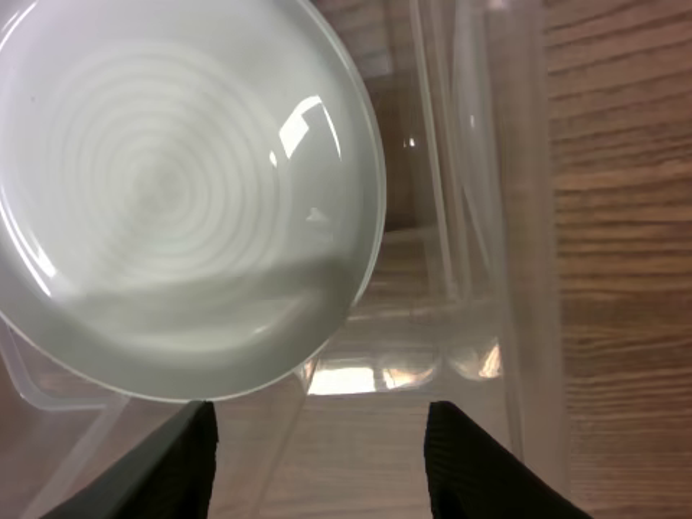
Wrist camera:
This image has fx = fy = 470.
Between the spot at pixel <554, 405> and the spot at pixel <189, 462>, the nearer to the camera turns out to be the spot at pixel <189, 462>.
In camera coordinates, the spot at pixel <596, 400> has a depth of 0.220 m.
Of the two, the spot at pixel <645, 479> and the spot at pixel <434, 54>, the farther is the spot at pixel <645, 479>.
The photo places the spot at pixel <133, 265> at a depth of 0.213 m.
